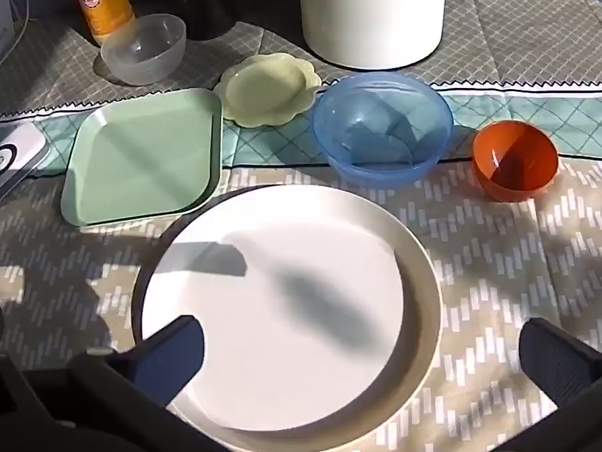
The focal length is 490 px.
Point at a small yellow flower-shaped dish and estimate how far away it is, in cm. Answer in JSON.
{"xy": [267, 90], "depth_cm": 44.1}
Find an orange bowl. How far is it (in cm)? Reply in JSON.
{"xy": [516, 160], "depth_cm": 37.7}
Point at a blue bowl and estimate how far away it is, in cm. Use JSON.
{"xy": [384, 137], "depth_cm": 40.8}
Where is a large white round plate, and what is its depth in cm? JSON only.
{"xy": [284, 305], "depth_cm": 31.7}
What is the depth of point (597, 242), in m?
0.342
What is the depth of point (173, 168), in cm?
38.8
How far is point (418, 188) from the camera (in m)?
0.377
